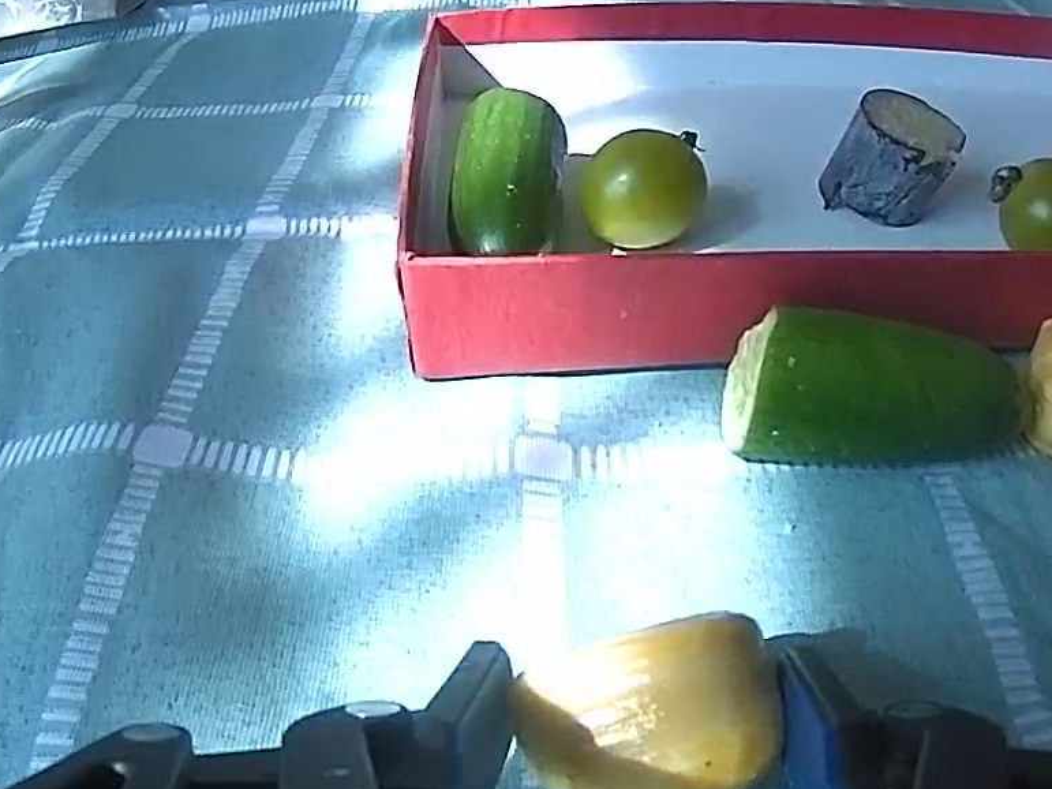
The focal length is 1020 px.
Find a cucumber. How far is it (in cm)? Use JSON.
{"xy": [820, 385], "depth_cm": 20.9}
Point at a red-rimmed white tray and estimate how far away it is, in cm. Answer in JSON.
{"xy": [767, 83], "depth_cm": 38.7}
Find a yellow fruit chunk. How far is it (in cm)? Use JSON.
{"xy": [654, 718], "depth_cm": 13.3}
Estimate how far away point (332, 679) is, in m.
0.177
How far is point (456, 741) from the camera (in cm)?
10.8
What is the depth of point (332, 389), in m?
0.240
